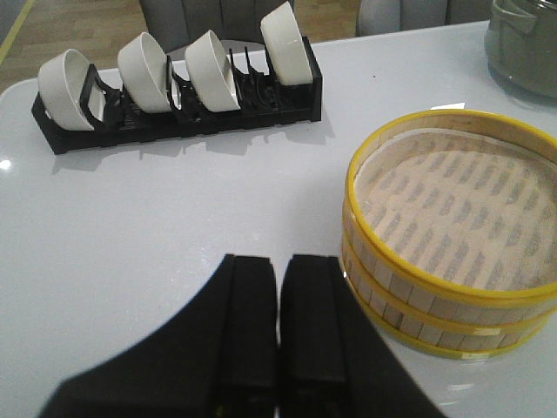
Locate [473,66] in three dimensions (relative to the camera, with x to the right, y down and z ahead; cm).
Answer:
(33.5, -21.3, 74.3)

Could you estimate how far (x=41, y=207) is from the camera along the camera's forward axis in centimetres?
56.6

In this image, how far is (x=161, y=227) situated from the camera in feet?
1.758

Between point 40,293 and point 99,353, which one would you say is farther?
point 40,293

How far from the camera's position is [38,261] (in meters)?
0.509

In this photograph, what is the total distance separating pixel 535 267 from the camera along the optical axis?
0.364 m

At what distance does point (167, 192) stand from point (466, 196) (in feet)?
1.212

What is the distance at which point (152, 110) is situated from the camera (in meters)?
0.627

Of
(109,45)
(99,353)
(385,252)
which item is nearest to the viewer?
(385,252)

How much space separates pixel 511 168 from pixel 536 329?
156mm

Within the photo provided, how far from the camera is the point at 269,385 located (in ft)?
0.234

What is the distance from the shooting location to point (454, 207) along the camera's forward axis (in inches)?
16.24

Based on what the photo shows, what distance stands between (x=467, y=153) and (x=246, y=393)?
44.4cm

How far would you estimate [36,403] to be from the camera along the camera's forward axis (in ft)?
1.310

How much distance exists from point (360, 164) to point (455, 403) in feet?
0.761

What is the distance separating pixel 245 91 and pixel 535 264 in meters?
0.468

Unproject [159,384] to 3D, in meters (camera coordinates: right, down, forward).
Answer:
(-0.018, 0.030, 0.066)

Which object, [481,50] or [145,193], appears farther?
[481,50]

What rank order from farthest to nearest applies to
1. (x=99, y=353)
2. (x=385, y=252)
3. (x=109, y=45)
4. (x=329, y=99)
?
(x=109, y=45) > (x=329, y=99) > (x=99, y=353) > (x=385, y=252)

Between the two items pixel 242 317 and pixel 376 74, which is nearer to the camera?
pixel 242 317

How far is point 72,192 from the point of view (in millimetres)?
584

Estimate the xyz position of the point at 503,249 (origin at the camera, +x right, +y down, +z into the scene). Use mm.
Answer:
(198, 53, 379)

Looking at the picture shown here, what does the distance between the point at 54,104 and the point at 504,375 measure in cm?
61.7
